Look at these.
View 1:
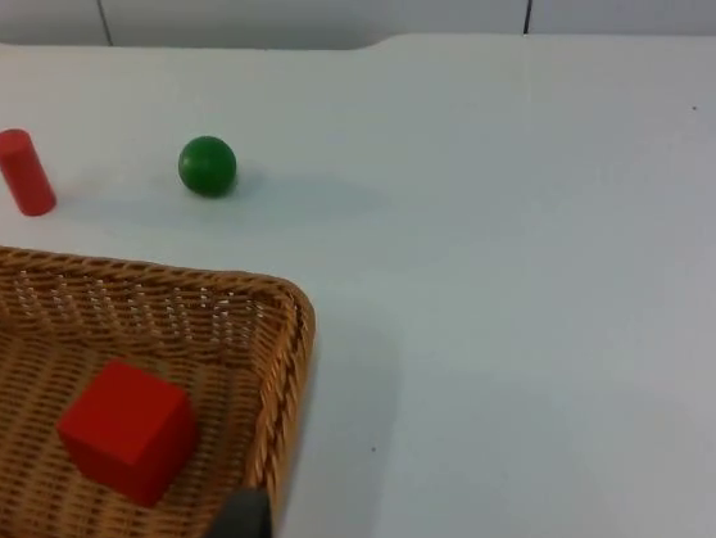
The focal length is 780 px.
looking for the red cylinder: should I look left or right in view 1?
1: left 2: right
1
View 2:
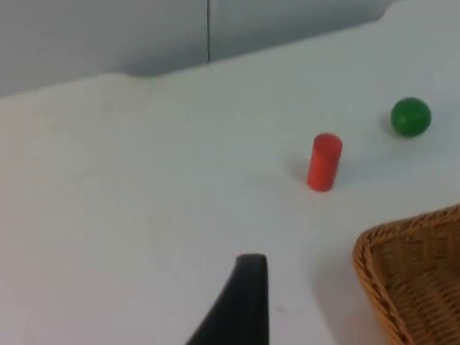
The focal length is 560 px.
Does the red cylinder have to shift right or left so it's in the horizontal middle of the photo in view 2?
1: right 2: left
2
